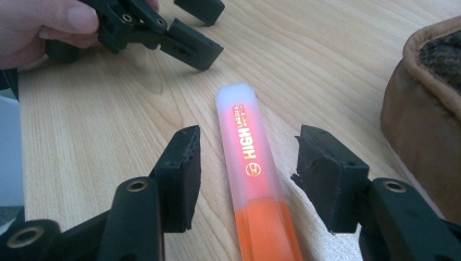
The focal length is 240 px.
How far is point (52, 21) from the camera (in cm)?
13.9
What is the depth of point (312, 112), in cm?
15.0
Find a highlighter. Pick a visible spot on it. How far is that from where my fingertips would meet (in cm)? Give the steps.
Where the fingertips would meet: pixel (248, 144), depth ~ 11.2 cm
Highlighter: pixel (268, 240), depth ~ 9.6 cm
Forward = object depth - fingertip depth = 9.6 - 11.2 = -1.6 cm
Right of the fingertips ~ 0.7 cm
Down from the fingertips ~ 3.8 cm
Distance = sqrt(forward**2 + right**2 + down**2) = sqrt((-1.6)**2 + 0.7**2 + 3.8**2) = 4.2 cm
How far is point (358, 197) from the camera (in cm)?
7.1
